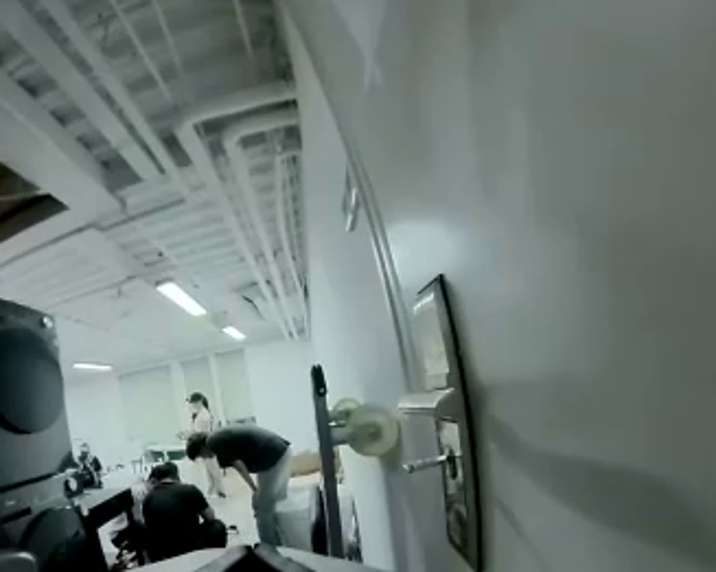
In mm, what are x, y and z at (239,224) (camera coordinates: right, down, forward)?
(-786, -449, 2225)

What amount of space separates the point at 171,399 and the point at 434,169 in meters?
4.940

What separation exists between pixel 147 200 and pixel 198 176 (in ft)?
1.188

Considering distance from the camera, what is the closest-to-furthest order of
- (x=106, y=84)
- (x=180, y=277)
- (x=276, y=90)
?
(x=106, y=84) < (x=276, y=90) < (x=180, y=277)

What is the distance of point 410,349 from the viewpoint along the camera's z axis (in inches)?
20.66

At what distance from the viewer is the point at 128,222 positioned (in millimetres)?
1797

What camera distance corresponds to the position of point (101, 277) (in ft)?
8.346

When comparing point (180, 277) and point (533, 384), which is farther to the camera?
point (180, 277)

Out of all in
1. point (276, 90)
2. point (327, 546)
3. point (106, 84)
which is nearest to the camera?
point (327, 546)

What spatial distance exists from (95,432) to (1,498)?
4121 mm

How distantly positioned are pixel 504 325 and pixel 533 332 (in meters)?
0.033

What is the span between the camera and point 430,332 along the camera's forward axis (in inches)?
15.21

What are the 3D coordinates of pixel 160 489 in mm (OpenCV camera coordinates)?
(-1302, 1364, 1674)

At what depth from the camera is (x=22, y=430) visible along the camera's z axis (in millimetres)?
781

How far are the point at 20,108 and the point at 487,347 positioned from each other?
1762 millimetres

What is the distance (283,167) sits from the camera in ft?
5.763

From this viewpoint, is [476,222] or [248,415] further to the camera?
[248,415]

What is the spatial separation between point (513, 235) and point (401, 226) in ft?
0.717

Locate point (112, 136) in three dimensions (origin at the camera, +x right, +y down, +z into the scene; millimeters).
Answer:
(-1019, -744, 1222)

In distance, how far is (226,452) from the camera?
2.010 metres

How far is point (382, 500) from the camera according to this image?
1011 millimetres

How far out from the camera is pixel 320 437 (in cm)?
64.2

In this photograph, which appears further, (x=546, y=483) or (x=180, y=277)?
(x=180, y=277)
